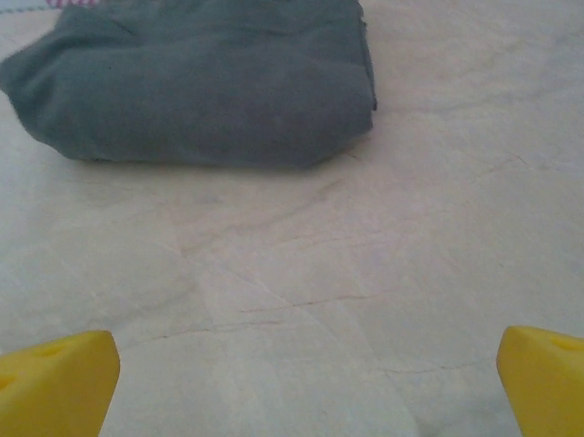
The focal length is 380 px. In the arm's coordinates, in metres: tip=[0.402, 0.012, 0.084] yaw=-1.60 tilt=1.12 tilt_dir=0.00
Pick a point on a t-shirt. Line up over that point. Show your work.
T-shirt: pixel (199, 88)
Going straight down, the gripper lands at: (320, 406)
Offset right in the image ~ -0.055 m
Offset up in the image ~ 0.141 m
Image right, in the arm's axes = (cos(yaw), sin(yaw)) = (cos(-1.60), sin(-1.60)) = (-0.029, -1.000)
Image up, in the arm's axes = (-sin(yaw), cos(yaw)) = (1.000, -0.029)
Move = offset right * image right + offset up * image up = -0.055 * (-0.029, -1.000) + 0.141 * (1.000, -0.029) = (0.143, 0.051) m
Goal = tip + move = (0.402, 0.012) + (0.143, 0.051) = (0.545, 0.063) m
Distance to move = sqrt(0.143**2 + 0.051**2) = 0.152 m
Lined up before moving (within 0.02 m)? 0.152 >= 0.02, so no
